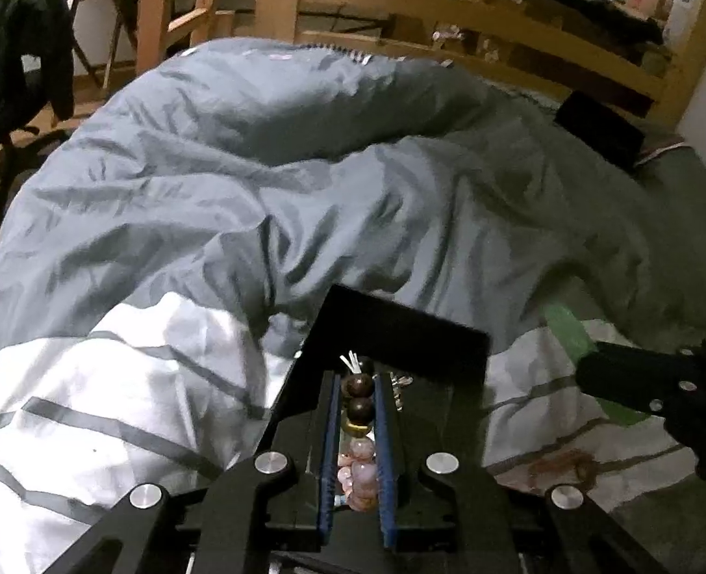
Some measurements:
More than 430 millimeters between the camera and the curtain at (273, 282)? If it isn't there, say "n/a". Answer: n/a
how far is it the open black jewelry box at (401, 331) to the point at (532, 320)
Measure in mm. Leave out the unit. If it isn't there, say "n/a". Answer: 113
